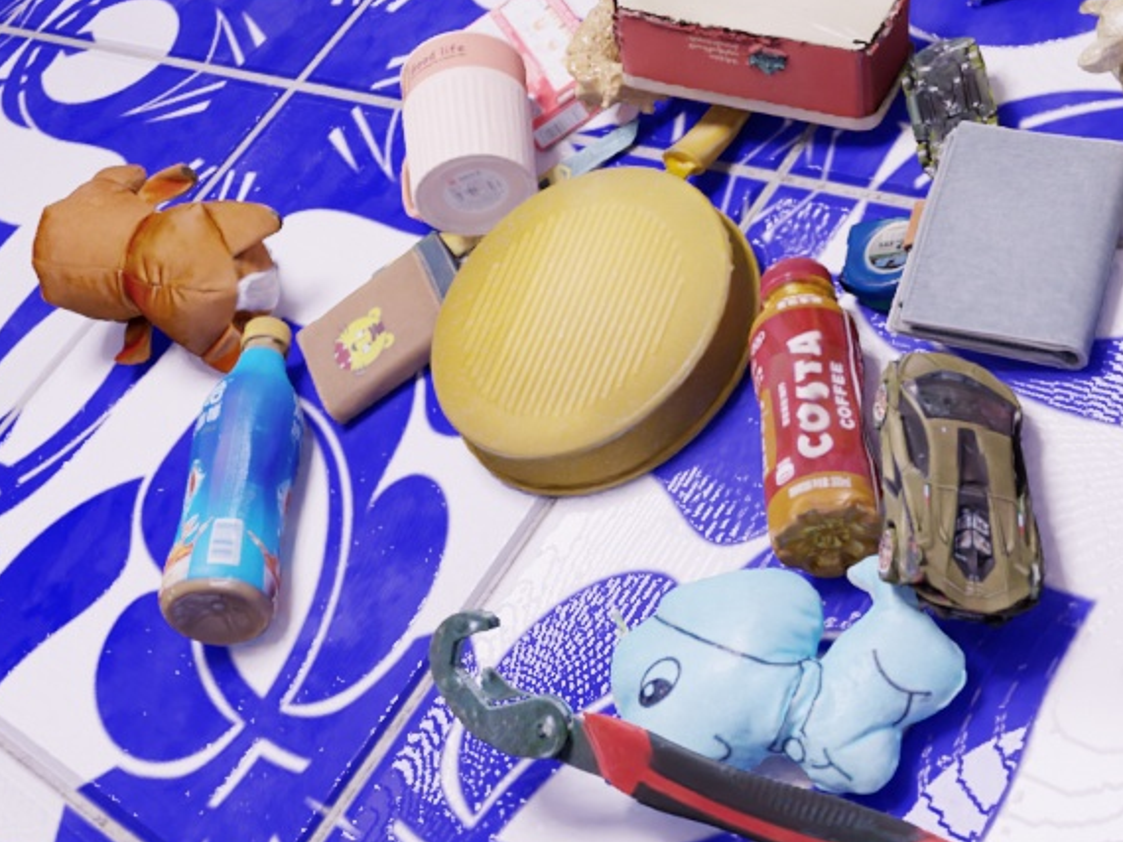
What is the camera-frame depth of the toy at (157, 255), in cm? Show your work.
Edges: (32, 267), (277, 268)
Real span parallel to the image plane ~ 16.5 cm
Span in pixels = sqrt((277 - 32)**2 + (268 - 267)**2) = 245 px
Focal length ~ 1810 px
Distance = focal length * real span / span in pixels = 1810 * 16.5 / 245 = 121.9 cm
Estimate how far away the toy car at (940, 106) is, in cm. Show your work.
Edges: (907, 62), (937, 166)
Real span parallel to the image plane ~ 6.0 cm
Span in pixels = sqrt((937 - 907)**2 + (166 - 62)**2) = 108 px
Distance = focal length * real span / span in pixels = 1810 * 6.0 / 108 = 100.6 cm
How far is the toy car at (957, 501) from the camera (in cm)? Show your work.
Edges: (952, 354), (968, 619)
Real span parallel to the image plane ~ 12.1 cm
Span in pixels = sqrt((968 - 952)**2 + (619 - 354)**2) = 265 px
Distance = focal length * real span / span in pixels = 1810 * 12.1 / 265 = 82.6 cm
